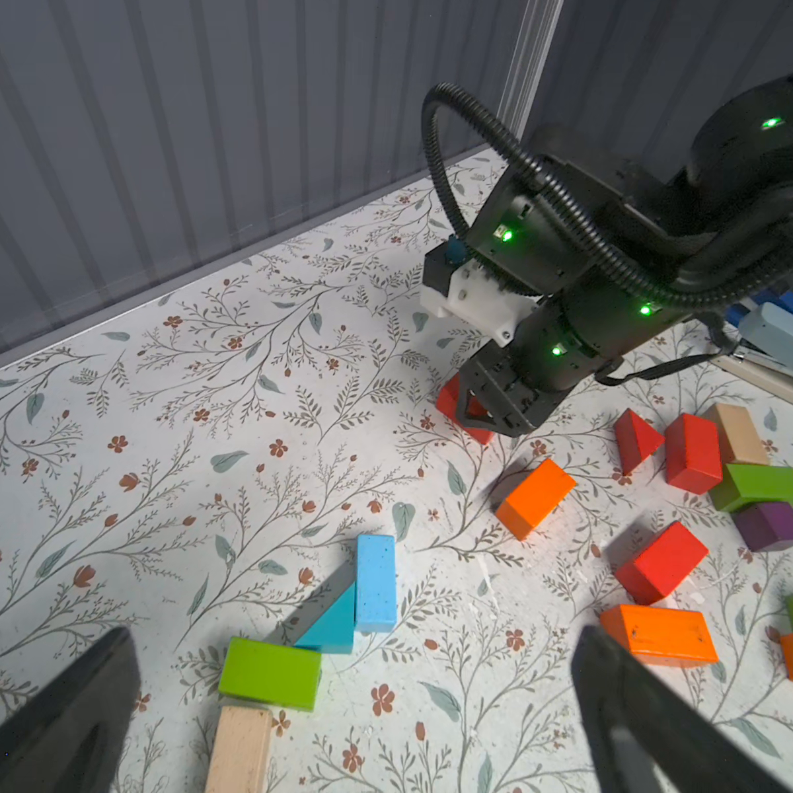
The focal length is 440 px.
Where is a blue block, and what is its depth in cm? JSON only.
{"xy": [376, 579], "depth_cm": 31.2}
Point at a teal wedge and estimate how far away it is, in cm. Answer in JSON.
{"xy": [334, 621], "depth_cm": 29.5}
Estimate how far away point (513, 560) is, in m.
0.353
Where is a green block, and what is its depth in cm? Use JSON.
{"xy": [271, 673], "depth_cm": 27.5}
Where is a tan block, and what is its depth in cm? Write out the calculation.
Location: (240, 749)
Endpoints: (213, 748), (268, 754)
Size in the image = sqrt((268 - 213)^2 + (754 - 748)^2) = 55 px
True size ≈ 3.2 cm
Depth = focal length * true size / size in the image = 440 * 3.2 / 55 = 25.6 cm
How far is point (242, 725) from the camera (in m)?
0.259
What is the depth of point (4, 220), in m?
0.403
